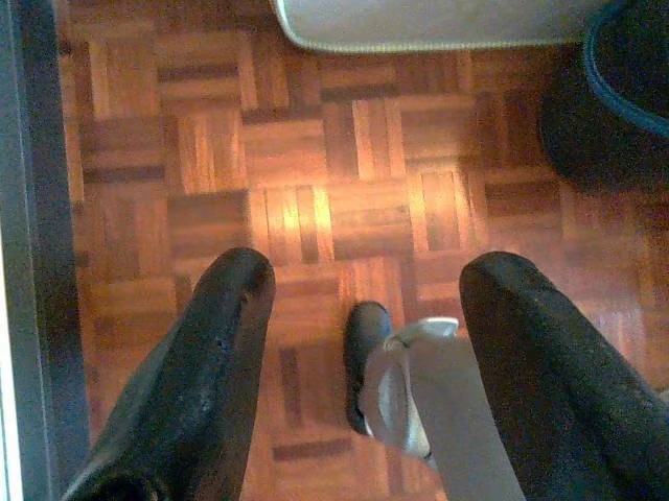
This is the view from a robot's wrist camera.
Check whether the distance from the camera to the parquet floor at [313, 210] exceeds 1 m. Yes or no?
No
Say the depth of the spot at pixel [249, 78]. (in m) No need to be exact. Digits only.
0.65
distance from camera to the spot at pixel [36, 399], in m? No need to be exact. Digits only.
0.49
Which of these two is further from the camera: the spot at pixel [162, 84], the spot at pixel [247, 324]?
spot at pixel [162, 84]
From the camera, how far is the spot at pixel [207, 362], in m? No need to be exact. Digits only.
0.06
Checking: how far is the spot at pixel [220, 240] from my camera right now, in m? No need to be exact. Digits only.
0.64
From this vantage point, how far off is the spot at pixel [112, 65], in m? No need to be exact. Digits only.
0.63
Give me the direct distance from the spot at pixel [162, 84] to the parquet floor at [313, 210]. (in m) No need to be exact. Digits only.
0.30
